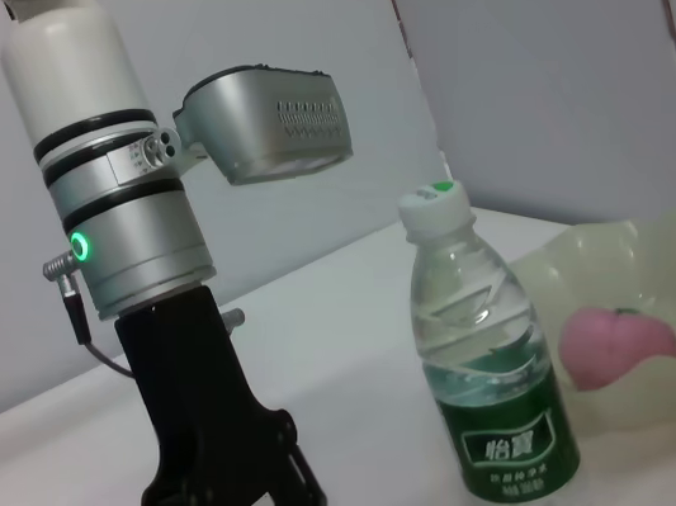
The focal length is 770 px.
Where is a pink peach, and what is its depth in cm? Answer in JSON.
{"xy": [615, 344], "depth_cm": 43.9}
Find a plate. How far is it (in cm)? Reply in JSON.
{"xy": [651, 266], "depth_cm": 54.2}
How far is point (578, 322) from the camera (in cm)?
46.1
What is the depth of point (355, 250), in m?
0.90
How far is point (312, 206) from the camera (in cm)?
91.3
